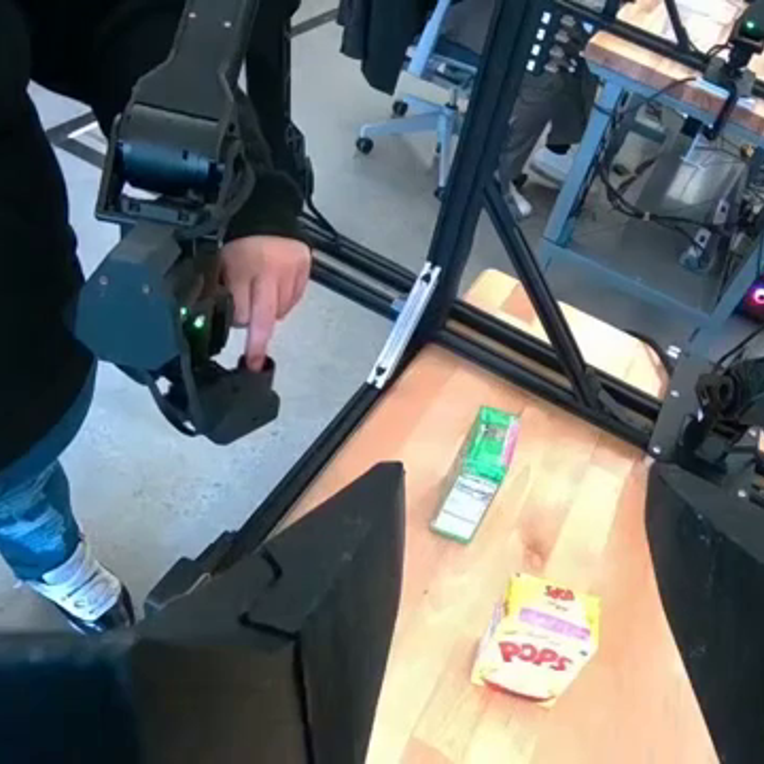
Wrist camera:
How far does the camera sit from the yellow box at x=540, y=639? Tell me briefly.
Its depth is about 51.1cm.

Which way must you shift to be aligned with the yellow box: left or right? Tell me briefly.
Confirmed: right.

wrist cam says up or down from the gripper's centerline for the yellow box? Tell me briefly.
Shift down, then it points at the yellow box.

